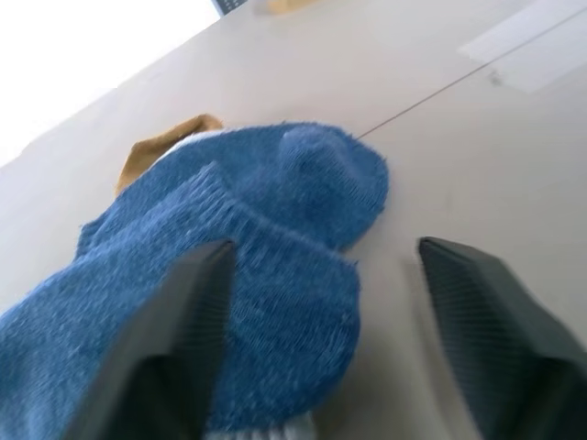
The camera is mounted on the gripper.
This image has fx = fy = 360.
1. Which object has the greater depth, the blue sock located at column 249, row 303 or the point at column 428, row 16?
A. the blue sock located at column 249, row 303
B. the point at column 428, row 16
B.
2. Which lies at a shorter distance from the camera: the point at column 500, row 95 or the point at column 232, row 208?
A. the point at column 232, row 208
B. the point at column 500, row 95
A.
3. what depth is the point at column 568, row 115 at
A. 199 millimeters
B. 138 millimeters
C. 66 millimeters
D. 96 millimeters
B.
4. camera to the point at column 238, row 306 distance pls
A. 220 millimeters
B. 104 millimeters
B.
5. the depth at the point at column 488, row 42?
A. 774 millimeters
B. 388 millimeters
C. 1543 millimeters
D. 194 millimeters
D.
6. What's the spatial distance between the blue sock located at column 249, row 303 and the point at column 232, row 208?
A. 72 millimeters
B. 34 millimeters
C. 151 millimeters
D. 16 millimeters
B.
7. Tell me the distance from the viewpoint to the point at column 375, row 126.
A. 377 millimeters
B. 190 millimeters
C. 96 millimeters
B.
